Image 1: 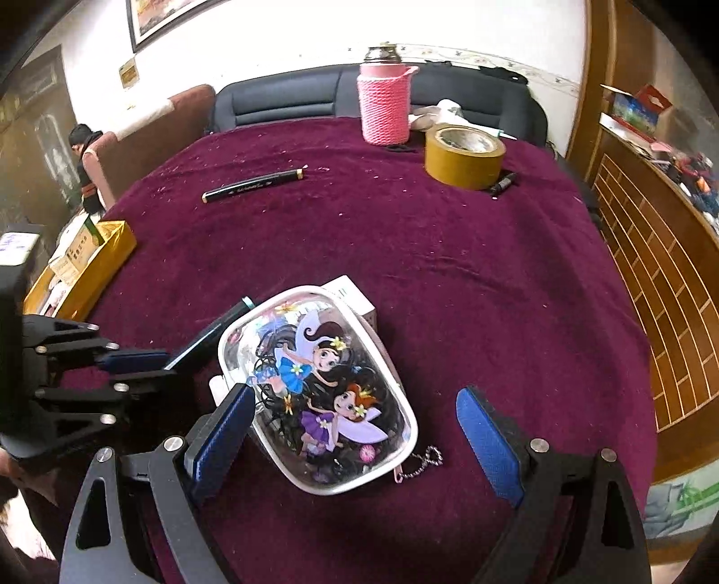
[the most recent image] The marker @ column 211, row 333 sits 17.3 cm from the camera.
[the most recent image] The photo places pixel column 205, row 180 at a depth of 38.3 cm.
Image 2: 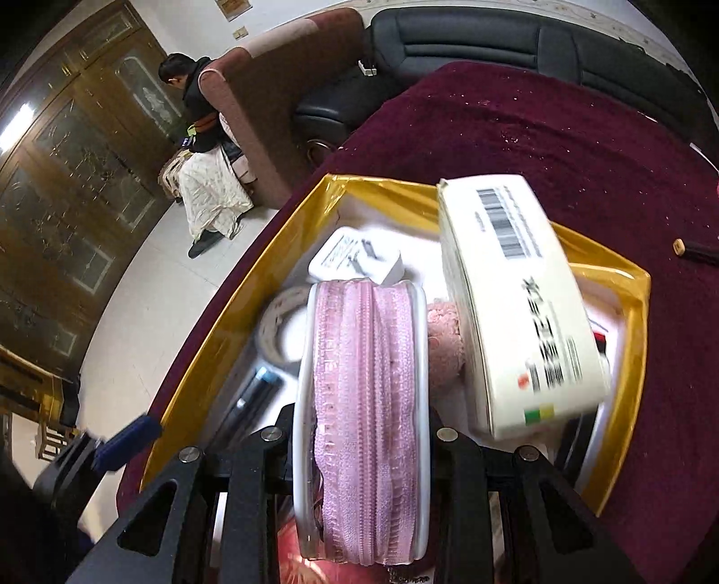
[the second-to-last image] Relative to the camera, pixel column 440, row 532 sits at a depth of 11.0 cm.
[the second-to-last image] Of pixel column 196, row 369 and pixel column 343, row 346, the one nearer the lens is pixel column 343, row 346.
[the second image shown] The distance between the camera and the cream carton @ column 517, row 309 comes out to 7.4 cm.
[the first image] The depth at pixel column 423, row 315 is 19.7 cm.
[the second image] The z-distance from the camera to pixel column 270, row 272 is 17.3 cm.
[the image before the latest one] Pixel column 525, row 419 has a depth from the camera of 14.2 cm.
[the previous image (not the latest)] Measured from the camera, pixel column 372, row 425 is 11.7 cm away.
